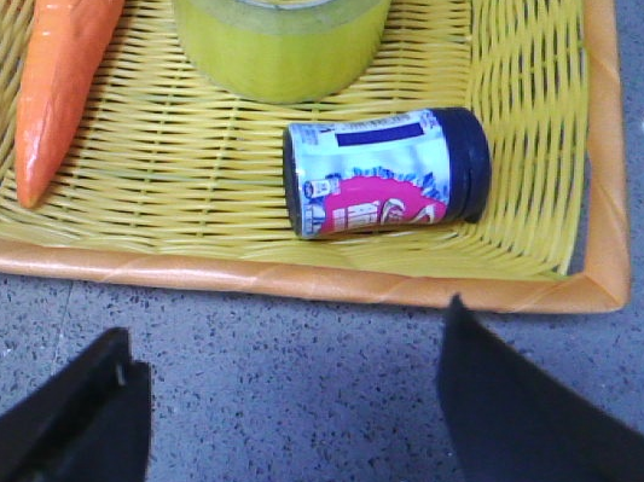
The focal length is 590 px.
If this photo were printed as a transparency, would the orange carrot appear on the left or right when viewed face-down?
right
Would the orange carrot have to move leftward in the picture to reach its centre?
no
